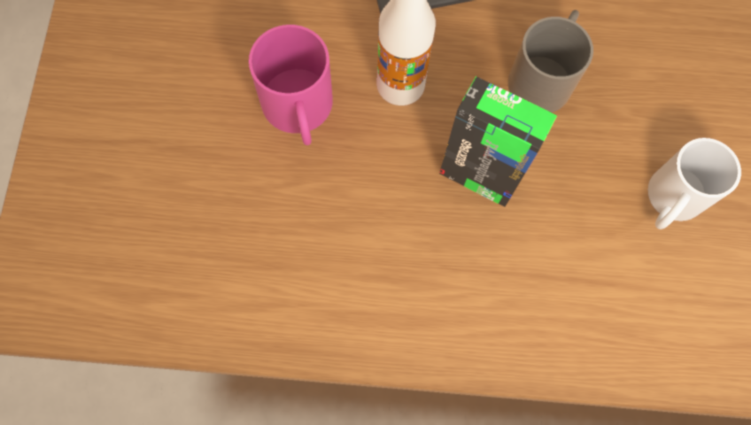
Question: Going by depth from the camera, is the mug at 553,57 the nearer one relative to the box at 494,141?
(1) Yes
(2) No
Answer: 2

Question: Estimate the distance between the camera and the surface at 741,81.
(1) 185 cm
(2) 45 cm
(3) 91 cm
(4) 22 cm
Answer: 3

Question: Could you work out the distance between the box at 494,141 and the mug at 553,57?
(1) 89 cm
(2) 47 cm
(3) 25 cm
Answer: 3

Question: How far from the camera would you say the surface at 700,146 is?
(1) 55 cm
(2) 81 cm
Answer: 2

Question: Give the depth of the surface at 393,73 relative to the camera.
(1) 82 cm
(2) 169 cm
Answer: 1

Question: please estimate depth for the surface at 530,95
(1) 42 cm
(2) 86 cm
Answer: 2

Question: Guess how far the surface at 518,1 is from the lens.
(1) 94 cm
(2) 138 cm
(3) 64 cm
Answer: 1

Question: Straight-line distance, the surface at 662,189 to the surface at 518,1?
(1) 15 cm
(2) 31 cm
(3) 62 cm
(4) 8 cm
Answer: 2

